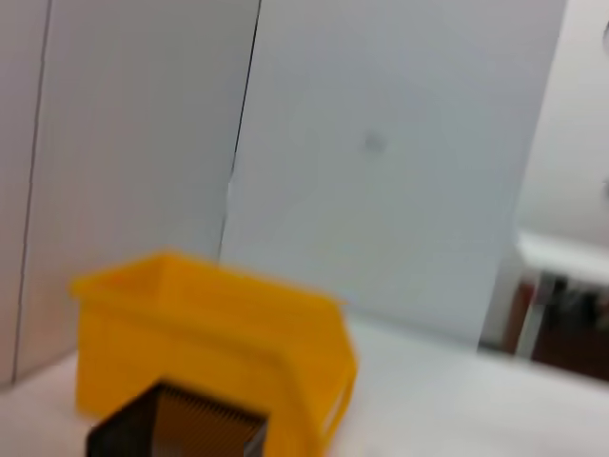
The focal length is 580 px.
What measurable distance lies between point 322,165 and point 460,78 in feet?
0.695

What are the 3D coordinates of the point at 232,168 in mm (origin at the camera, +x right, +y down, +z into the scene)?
(-95, -91, 839)

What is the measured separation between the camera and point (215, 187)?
2.635 feet

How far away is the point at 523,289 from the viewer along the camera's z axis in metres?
2.538

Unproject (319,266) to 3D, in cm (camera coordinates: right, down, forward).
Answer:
(3.1, 5.1, 83.7)

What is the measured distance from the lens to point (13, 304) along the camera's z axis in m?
0.499

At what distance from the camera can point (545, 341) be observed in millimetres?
2199

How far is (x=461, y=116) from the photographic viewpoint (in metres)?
0.757

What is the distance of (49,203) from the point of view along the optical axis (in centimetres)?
50.1

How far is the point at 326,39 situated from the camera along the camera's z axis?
78.2 cm

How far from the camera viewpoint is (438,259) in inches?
31.31

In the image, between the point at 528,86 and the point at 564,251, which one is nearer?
the point at 528,86

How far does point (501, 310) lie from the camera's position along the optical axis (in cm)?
257.9

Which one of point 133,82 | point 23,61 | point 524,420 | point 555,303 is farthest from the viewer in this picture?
point 555,303

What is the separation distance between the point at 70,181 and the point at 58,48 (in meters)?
0.114

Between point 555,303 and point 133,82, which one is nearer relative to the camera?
point 133,82

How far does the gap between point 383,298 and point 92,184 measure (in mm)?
439

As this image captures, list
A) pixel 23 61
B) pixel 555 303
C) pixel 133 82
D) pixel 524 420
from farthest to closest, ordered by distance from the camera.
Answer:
pixel 555 303 → pixel 524 420 → pixel 133 82 → pixel 23 61

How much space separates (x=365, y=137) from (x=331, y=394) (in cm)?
38.9

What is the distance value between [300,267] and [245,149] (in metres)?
0.188

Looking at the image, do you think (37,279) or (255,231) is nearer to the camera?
(37,279)

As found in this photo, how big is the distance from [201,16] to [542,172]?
6.982ft

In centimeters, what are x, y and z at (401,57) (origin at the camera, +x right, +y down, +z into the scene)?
(13.5, -22.8, 76.4)
